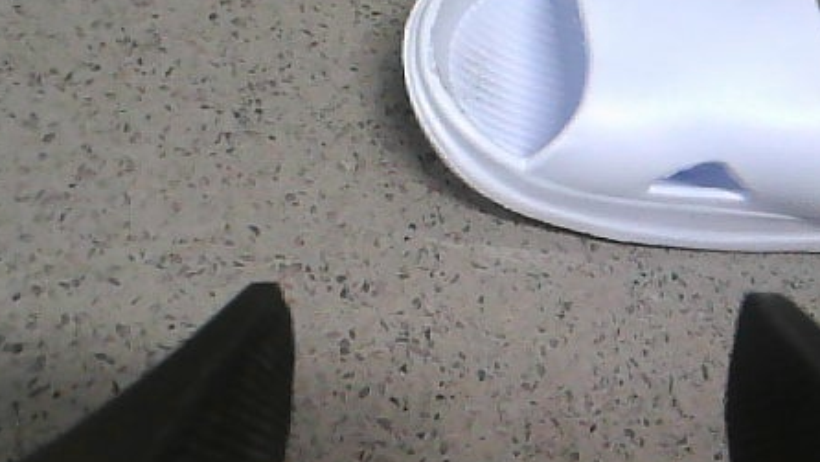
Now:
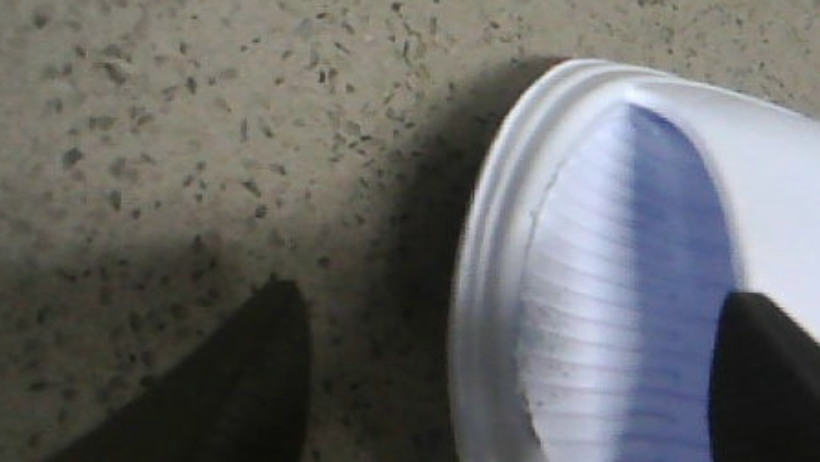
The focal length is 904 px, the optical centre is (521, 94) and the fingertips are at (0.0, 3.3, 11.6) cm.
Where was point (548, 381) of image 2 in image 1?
[476, 96]
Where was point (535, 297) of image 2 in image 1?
[460, 53]
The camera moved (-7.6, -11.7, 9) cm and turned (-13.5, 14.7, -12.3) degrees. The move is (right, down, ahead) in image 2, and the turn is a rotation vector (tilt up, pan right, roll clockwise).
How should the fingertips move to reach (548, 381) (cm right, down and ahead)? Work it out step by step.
In image 1: (476, 96)
Lens distortion: small
Without the rotation = (476, 96) rotated by (13.5, -14.7, 12.3) degrees = (256, -163)
Shift in y = -163 - 381 = -544 px
Pixels from centre = -163 - 94 = -257 px
Depth = (focal length * move down - pixels from centre * move ahead) / shift = (904 * (-11.7) - (-257) * 9) / (-544) = (-10576.8 - (-2313)) / (-544) = -8263.8 / (-544) = 15.2 cm
Right of the camera = (x - centre x) * depth / focal length = (548 - 521) * 15.2 / 904 = 0.5 cm
Down from the camera = (y - centre y) * depth / focal length = (381 - 94) * 15.2 / 904 = 4.8 cm
From the fingertips = (right, down, depth) - fingertips = (0.5, 4.8, 15.2) - (0.0, 3.3, 11.6) = (0.5, 1.5, 3.6) cm
Between the fingers? no
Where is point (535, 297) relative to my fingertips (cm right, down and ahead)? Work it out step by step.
In image 1: (460, 53)
Lens distortion: small
Without the rotation = (460, 53) rotated by (13.5, -14.7, 12.3) degrees = (246, -215)
Shift in y = -215 - 297 = -512 px
Pixels from centre = -215 - 94 = -309 px
Depth = (focal length * move down - pixels from centre * move ahead) / shift = (904 * (-11.7) - (-309) * 9) / (-512) = (-10576.8 - (-2781)) / (-512) = -7795.8 / (-512) = 15.2 cm
Right of the camera = (x - centre x) * depth / focal length = (535 - 521) * 15.2 / 904 = 0.2 cm
Down from the camera = (y - centre y) * depth / focal length = (297 - 94) * 15.2 / 904 = 3.4 cm
From the fingertips = (right, down, depth) - fingertips = (0.2, 3.4, 15.2) - (0.0, 3.3, 11.6) = (0.2, 0.1, 3.6) cm
Between the fingers? no
